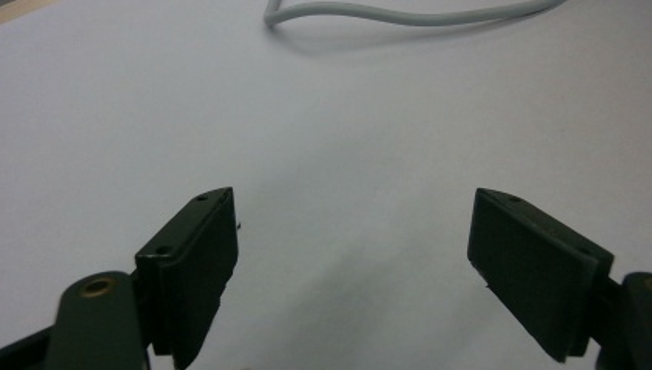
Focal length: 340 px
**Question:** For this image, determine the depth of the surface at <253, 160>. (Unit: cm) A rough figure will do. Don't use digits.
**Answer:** Eighteen centimetres.

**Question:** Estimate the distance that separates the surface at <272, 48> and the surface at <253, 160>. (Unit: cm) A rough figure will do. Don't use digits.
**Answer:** Nine centimetres.

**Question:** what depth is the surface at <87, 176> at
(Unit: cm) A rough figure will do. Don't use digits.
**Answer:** Eighteen centimetres.

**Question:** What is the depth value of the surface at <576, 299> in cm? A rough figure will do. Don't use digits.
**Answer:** Seven centimetres.

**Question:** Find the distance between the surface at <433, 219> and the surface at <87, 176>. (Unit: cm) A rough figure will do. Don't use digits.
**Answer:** Eighteen centimetres.

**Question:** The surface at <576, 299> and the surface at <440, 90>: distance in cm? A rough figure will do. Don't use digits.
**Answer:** Fifteen centimetres.

